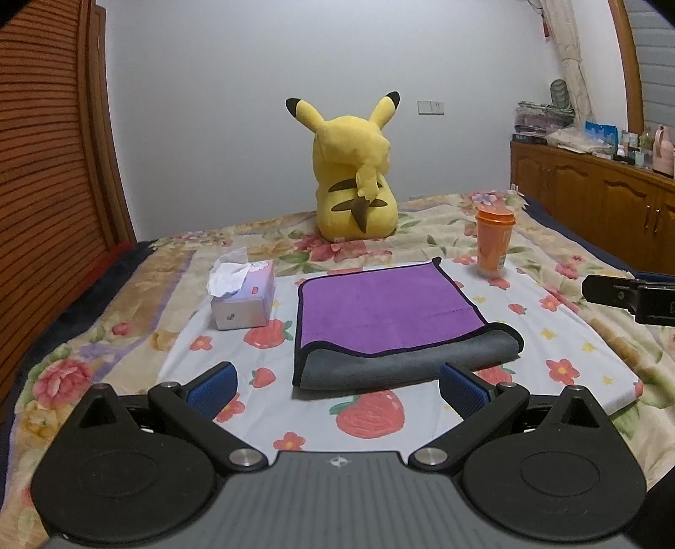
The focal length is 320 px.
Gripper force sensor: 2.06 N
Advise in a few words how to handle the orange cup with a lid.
Grip gently and keep upright.
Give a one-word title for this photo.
Bedroom
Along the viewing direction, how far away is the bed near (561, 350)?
36.7 centimetres
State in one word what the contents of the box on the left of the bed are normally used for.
Wiping
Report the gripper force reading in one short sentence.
The gripper force reading is 2.06 N.
